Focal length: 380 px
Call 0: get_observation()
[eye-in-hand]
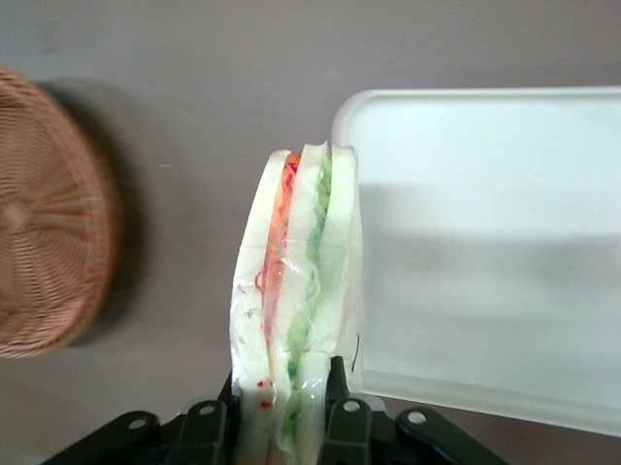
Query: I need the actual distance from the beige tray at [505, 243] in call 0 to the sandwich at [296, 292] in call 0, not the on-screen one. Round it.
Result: 9 in
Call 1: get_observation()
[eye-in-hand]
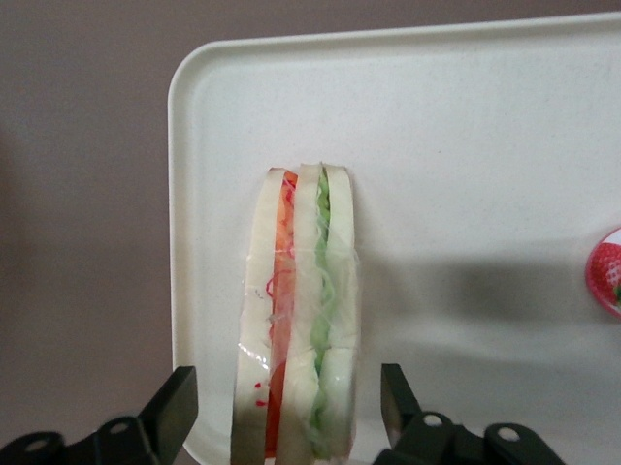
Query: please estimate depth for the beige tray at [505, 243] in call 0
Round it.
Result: 12 in
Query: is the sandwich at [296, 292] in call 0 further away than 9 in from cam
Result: nope
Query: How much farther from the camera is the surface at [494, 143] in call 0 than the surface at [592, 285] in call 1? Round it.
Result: 4 in
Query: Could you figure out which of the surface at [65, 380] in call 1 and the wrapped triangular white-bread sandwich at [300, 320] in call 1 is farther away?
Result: the surface at [65, 380] in call 1
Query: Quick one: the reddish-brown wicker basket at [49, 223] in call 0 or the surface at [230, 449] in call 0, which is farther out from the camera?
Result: the reddish-brown wicker basket at [49, 223] in call 0
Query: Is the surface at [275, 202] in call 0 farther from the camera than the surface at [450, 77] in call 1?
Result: nope
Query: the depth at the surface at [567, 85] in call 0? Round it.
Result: 11 in
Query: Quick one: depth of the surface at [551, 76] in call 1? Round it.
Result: 7 in
